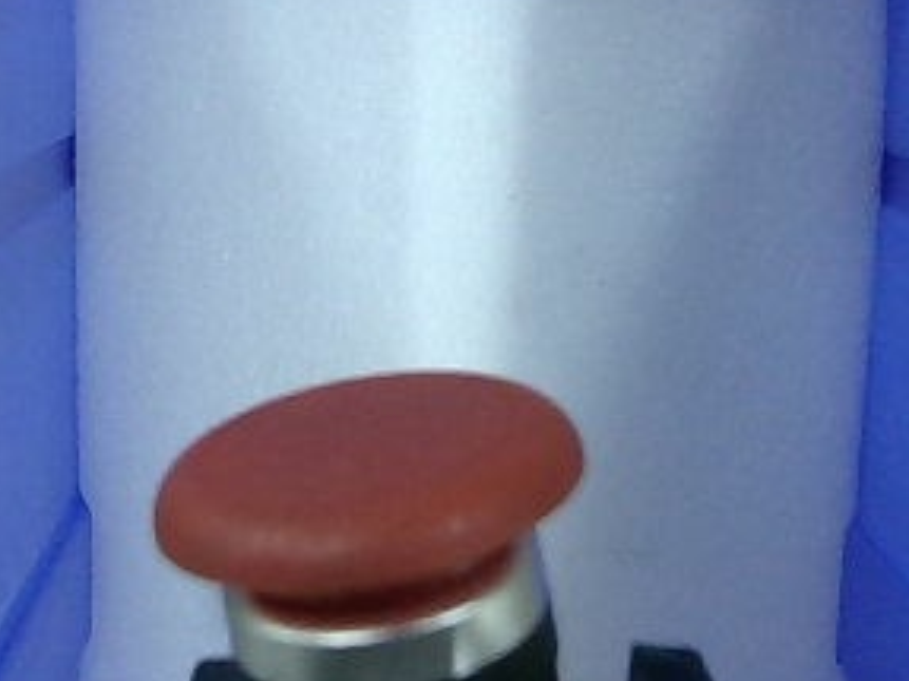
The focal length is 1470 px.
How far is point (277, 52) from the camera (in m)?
0.316
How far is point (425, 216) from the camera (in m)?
0.320
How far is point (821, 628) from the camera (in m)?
0.334
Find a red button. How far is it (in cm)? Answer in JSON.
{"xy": [381, 495], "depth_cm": 14.0}
